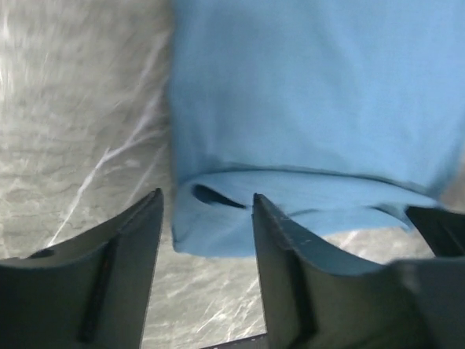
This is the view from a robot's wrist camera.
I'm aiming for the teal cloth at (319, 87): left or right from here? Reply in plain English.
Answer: To grasp the teal cloth at (319, 87), the jaws have to slide right.
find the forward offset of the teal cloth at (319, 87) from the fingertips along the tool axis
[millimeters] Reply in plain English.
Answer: Moving straight along its axis, the tool tip reaches the level of the teal cloth at (319, 87) after 102 millimeters.
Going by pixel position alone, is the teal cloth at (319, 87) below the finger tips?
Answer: No.
